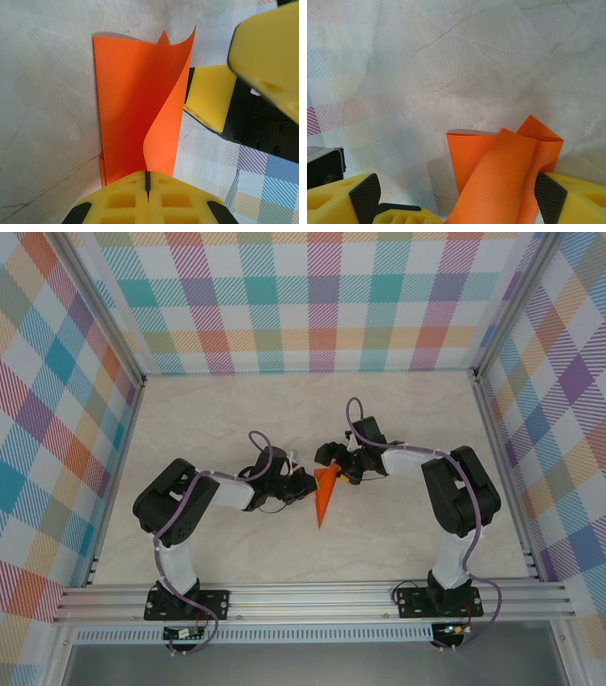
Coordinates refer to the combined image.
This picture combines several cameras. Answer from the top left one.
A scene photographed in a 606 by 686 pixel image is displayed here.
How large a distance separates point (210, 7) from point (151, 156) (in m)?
0.182

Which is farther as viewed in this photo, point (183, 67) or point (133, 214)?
point (183, 67)

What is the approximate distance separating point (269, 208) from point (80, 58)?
0.757m

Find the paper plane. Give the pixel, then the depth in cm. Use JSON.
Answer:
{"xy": [135, 102], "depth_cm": 10.2}

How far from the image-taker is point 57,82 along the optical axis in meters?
0.071

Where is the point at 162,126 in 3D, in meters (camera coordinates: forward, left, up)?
(0.108, -0.009, -0.008)

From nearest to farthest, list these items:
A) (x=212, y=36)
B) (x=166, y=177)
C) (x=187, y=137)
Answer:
(x=166, y=177)
(x=187, y=137)
(x=212, y=36)

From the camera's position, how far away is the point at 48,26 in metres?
0.066

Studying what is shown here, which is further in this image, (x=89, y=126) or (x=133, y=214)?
(x=89, y=126)

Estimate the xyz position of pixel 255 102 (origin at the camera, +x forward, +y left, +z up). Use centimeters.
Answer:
(15.1, -9.0, 0.8)

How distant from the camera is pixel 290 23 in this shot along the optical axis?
4.6 cm

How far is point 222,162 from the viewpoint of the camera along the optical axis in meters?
0.359

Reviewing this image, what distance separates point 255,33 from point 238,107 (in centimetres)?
10.9

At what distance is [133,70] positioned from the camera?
0.101m

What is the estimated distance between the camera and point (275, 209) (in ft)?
1.935

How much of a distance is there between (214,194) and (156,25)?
1.101 ft

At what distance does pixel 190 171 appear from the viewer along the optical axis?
0.212 m

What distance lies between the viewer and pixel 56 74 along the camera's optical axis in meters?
0.071

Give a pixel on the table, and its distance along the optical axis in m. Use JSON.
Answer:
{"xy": [46, 117], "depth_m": 0.070}
